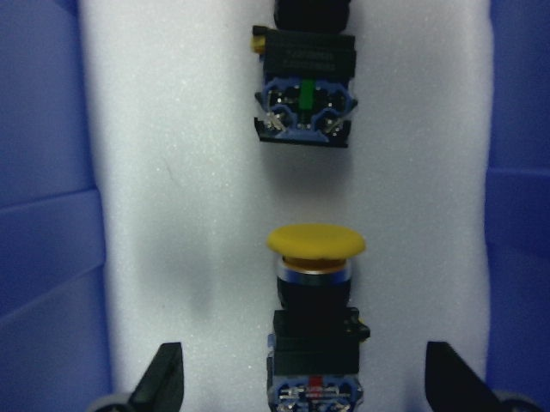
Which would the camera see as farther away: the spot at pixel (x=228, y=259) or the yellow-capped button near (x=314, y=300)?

spot at pixel (x=228, y=259)

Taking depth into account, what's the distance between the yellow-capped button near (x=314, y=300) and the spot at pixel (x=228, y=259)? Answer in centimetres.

4.4

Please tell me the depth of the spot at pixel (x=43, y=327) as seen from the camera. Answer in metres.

0.131

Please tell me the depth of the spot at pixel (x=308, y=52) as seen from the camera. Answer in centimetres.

13.8

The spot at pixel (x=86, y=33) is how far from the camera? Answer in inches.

6.4

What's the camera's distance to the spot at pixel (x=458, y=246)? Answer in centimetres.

17.5

